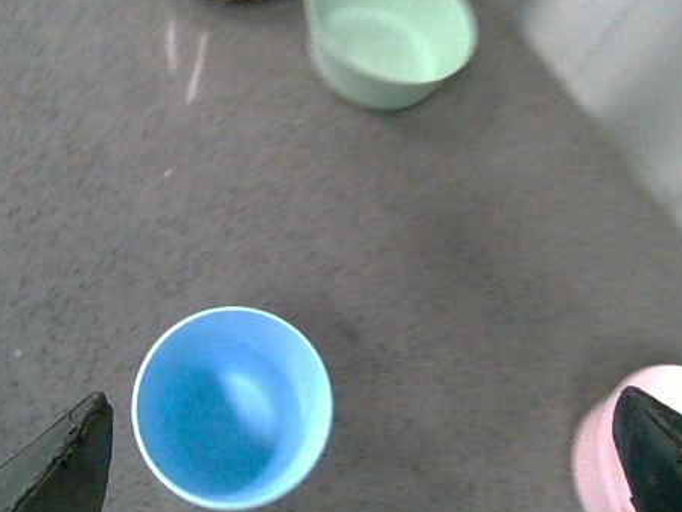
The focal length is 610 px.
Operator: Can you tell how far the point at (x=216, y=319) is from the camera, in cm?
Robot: 25.6 cm.
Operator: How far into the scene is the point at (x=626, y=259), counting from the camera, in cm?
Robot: 45.4 cm.
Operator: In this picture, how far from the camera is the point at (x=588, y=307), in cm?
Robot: 42.4 cm.
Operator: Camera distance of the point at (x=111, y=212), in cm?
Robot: 35.5 cm.
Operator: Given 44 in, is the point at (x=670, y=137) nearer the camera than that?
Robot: Yep.
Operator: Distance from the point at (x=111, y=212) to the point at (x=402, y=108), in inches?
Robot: 8.8 in.
